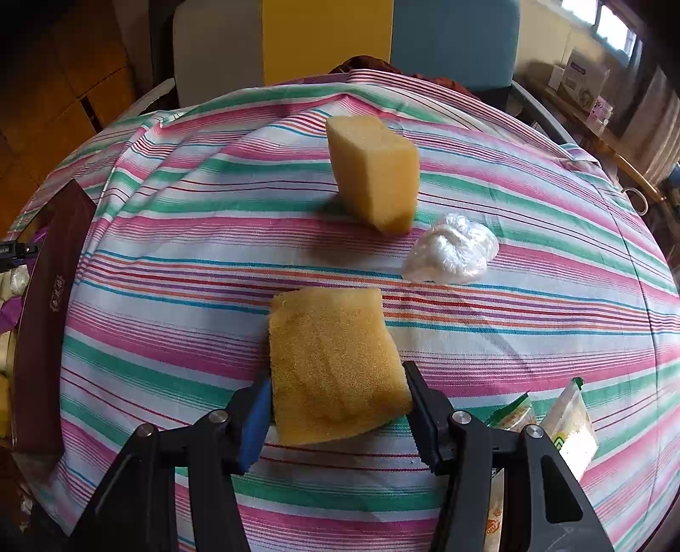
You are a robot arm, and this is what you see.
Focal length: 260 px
Query: How far back is the striped tabletop seen at column 170, row 254 relative to the tilted sponge block seen at column 374, row 174, as seen by the camera? Roughly is fine. Answer in a sentence.
Result: The offset in depth of the striped tabletop seen at column 170, row 254 relative to the tilted sponge block seen at column 374, row 174 is 4 cm.
Query: The spot at pixel column 277, row 359 vs the spot at pixel column 454, row 325: is the first one farther from the camera? Yes or no?
Result: no
Query: Determine whether the flat yellow sponge seen at column 331, row 361 is located at a distance greater than 20 cm from the camera. Yes or no?
Result: no
Query: what is distance of the spot at pixel column 312, row 292 to the camera
Roughly is fine. Answer in a sentence.
Result: The camera's distance to the spot at pixel column 312, row 292 comes out to 12 cm.
